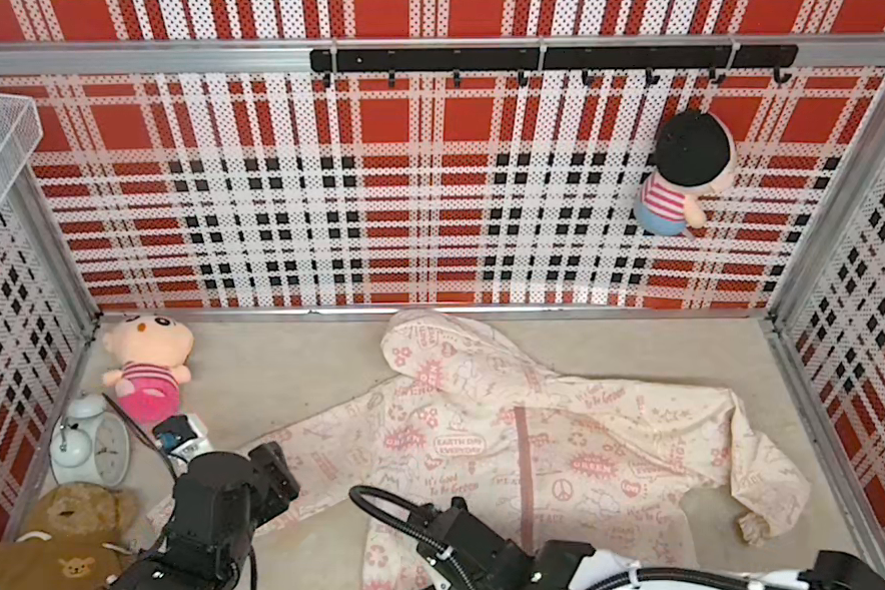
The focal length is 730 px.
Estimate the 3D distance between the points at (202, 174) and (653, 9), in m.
0.64
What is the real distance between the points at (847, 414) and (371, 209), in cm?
78.7
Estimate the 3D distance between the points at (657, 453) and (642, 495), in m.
0.07
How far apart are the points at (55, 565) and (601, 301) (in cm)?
92.7
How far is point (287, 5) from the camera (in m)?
0.89
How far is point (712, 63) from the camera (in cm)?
90.0
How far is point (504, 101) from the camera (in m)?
1.00
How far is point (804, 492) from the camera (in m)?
0.96
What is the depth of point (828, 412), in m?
1.16
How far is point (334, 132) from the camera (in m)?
1.03
